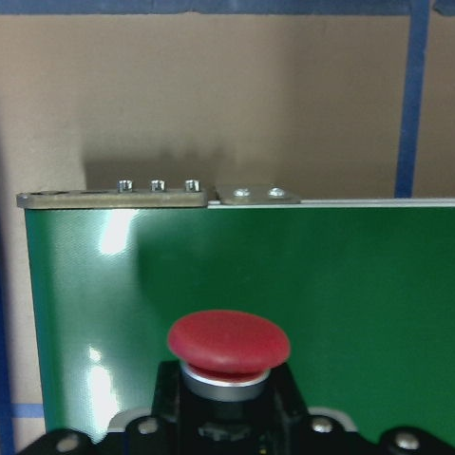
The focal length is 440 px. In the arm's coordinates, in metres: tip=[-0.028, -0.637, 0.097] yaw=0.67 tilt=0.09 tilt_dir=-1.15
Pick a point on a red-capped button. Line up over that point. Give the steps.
Red-capped button: pixel (232, 342)
Spot straight below the gripper: (229, 387)
Gap right in the picture ≈ 0.000 m
Gap up in the picture ≈ 0.024 m
Picture right, in the arm's axes = (cos(yaw), sin(yaw)) = (cos(0.67), sin(0.67)) = (0.784, 0.621)
Picture up, in the arm's axes = (-sin(yaw), cos(yaw)) = (-0.621, 0.784)
Move = gap right × picture right + gap up × picture up = 0.000 × (0.784, 0.621) + 0.024 × (-0.621, 0.784) = (-0.015, 0.019) m
New position = tip + move = (-0.028, -0.637) + (-0.015, 0.019) = (-0.043, -0.618) m
Distance to move = √((-0.015)² + 0.019²) = 0.024 m
Lined up already (within 0.02 m)? 0.024 ≥ 0.02, so no
